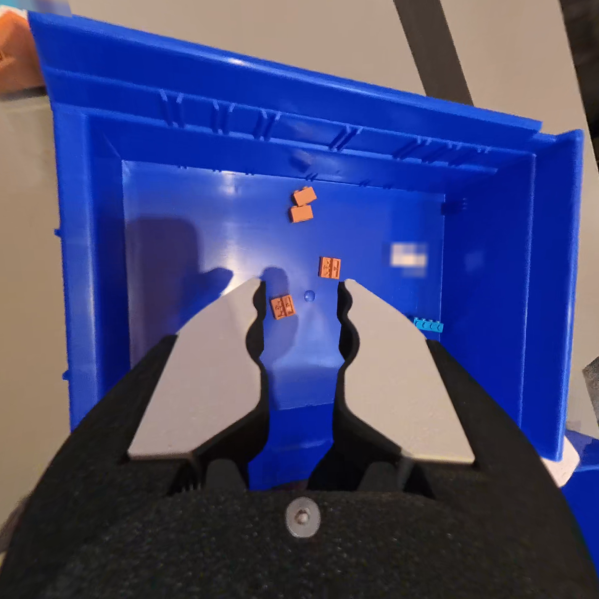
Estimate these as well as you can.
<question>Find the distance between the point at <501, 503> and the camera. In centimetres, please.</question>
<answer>6cm.</answer>
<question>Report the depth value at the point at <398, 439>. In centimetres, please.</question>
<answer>7cm.</answer>
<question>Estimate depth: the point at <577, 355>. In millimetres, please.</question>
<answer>353mm.</answer>
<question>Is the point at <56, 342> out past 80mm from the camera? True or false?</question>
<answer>True.</answer>
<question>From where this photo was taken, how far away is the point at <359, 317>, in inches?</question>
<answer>4in.</answer>
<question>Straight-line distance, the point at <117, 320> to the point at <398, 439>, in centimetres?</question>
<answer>18cm.</answer>
